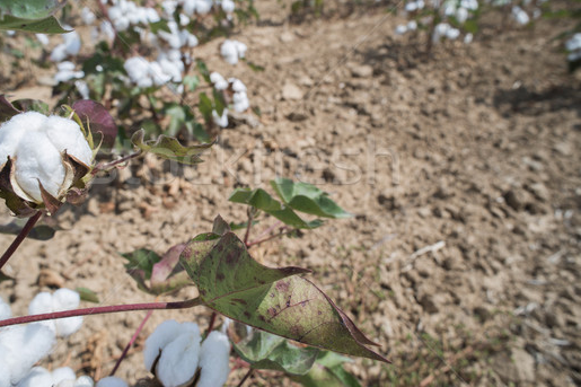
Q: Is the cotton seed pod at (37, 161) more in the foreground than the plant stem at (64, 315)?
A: Yes
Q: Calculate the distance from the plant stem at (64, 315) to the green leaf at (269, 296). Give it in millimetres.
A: Around 100 millimetres
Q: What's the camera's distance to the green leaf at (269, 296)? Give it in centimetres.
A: Around 19.8 centimetres
